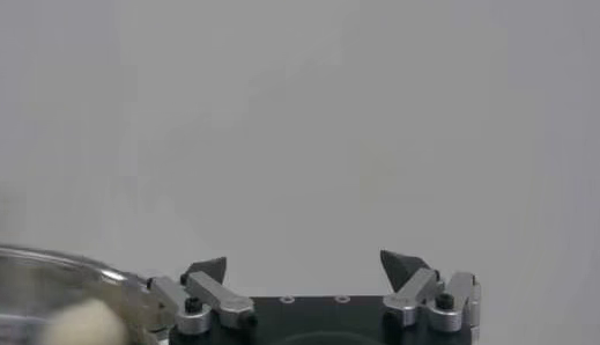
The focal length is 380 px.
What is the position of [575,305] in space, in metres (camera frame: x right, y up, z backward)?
(0.320, -0.154, -0.447)

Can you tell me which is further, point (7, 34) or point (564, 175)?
point (7, 34)

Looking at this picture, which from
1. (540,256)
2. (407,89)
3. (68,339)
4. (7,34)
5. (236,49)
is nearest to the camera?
(68,339)

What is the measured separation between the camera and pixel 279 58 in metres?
0.63

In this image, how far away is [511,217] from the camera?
48.0 cm

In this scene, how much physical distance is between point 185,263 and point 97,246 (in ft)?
0.62

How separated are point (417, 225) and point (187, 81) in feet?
1.51

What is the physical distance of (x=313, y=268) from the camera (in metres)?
0.56

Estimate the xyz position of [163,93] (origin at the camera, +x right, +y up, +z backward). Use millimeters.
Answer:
(-252, 146, -694)

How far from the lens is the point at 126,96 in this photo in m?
0.72

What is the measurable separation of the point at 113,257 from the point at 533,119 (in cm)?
68.5

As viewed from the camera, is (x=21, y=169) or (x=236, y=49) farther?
(x=21, y=169)

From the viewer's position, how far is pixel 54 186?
0.73 metres

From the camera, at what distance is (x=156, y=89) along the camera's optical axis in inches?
27.54

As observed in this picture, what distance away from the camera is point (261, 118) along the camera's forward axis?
62.4 cm

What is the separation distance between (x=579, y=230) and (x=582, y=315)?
9.6 centimetres

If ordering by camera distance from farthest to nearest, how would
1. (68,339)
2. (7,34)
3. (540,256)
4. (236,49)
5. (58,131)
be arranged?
(7,34) → (58,131) → (236,49) → (540,256) → (68,339)

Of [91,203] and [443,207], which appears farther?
[91,203]

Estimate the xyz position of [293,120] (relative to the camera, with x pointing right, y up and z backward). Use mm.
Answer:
(-11, 81, -605)

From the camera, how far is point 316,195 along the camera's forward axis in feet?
1.88

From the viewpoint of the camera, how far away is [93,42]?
768mm

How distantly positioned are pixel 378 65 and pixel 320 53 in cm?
9.6

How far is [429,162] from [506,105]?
4.76 inches
